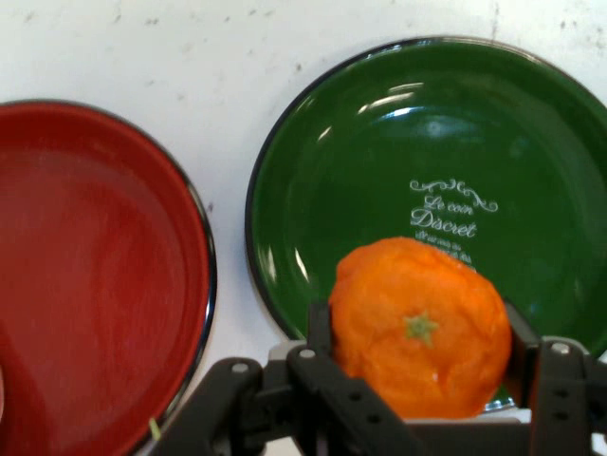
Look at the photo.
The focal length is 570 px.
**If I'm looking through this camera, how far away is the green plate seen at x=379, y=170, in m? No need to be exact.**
0.36m

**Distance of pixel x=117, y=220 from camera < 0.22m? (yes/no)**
no

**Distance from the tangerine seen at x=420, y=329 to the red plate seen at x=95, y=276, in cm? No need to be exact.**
26cm

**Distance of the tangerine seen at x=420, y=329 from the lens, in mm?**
154mm

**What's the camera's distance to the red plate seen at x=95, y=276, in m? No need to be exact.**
0.36m

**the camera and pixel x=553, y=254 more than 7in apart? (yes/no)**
yes

